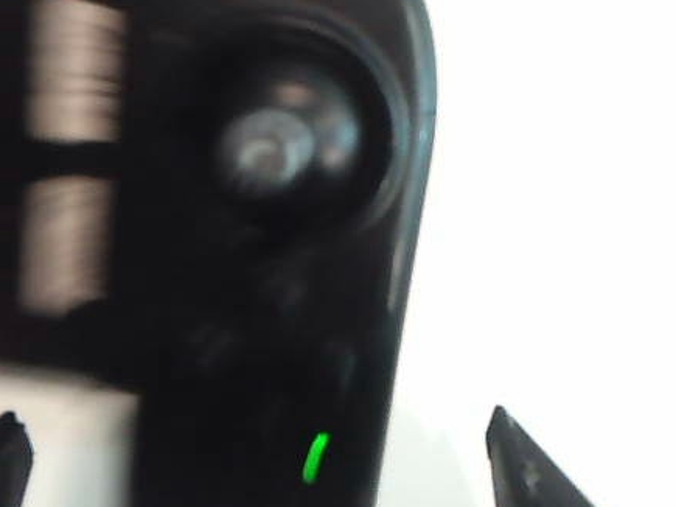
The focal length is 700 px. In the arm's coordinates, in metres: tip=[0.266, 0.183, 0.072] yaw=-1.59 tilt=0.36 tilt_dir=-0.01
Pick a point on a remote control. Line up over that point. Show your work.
Remote control: at (135, 185)
Going straight down, the gripper lands at: (268, 415)
Gap right in the image ≈ -0.019 m
Gap up in the image ≈ 0.034 m
Image right, in the arm's axes = (cos(yaw), sin(yaw)) = (cos(-1.59), sin(-1.59)) = (-0.019, -1.000)
Image up, in the arm's axes = (-sin(yaw), cos(yaw)) = (1.000, -0.019)
Move = gap right · image right + gap up · image up = -0.019 · (-0.019, -1.000) + 0.034 · (1.000, -0.019) = (0.034, 0.018) m
New position = tip + move = (0.266, 0.183) + (0.034, 0.018) = (0.300, 0.201) m
Distance to move = √(0.034² + 0.018²) = 0.038 m
Lined up already (within 0.02 m)? 0.038 ≥ 0.02, so no
